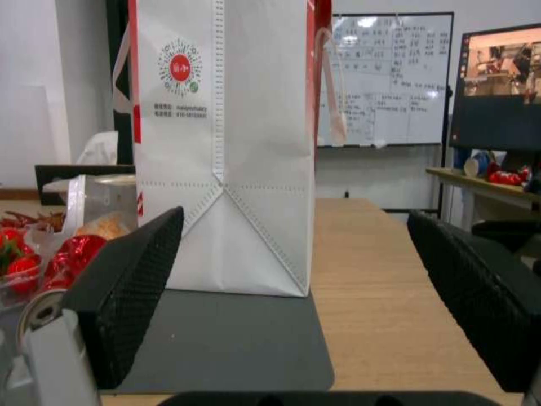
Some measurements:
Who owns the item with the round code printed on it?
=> Can't tell from the photo.
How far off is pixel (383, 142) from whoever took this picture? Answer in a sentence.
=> From the look of it, pixel (383, 142) is 256.6 cm from the camera.
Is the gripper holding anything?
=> No, its jaws are open with nothing gripped between them.
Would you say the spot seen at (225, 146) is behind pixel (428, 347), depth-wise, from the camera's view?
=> yes
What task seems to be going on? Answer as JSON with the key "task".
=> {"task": "approaching a paper bag on a table, perhaps to grasp or move it"}
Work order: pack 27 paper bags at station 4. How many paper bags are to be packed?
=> 27 paper bags
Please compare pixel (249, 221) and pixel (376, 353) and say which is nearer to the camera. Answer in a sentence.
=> Of pixel (249, 221) and pixel (376, 353), the lower depth value goes to pixel (376, 353).
